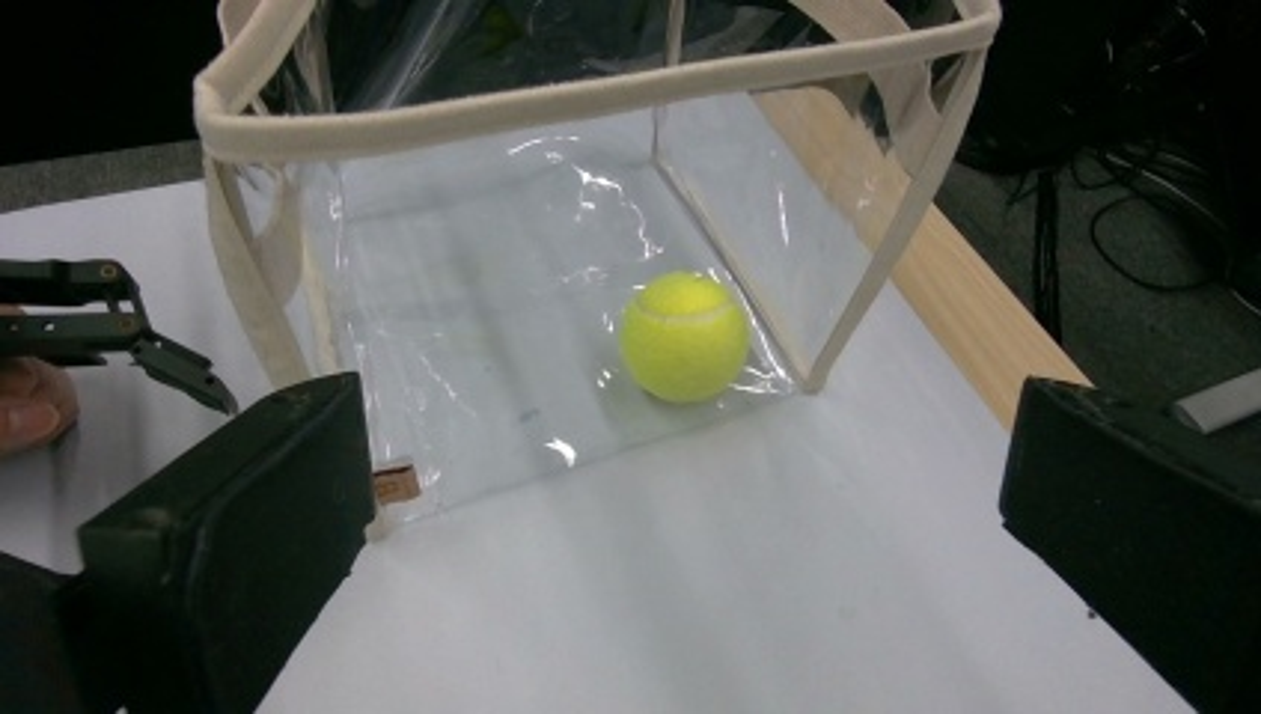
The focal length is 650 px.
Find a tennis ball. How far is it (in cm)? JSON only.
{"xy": [685, 325], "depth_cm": 30.6}
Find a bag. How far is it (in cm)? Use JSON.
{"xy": [489, 156], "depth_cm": 44.2}
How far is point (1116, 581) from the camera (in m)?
0.074
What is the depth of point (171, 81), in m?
1.064
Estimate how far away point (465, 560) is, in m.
0.300
